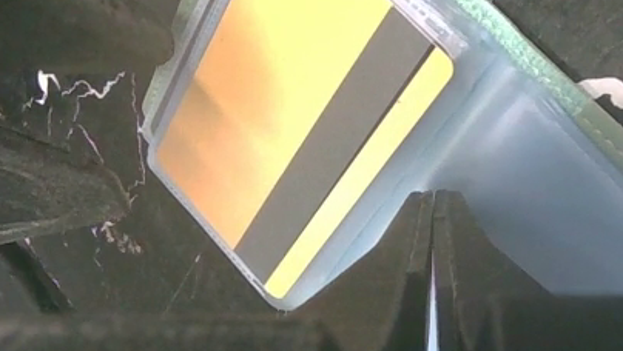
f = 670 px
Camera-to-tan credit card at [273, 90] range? 0.163 meters
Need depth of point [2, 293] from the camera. 0.340 meters
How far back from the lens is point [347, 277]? 0.096 meters
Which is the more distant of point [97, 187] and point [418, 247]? point [97, 187]
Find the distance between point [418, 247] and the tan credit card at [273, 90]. 0.070 meters
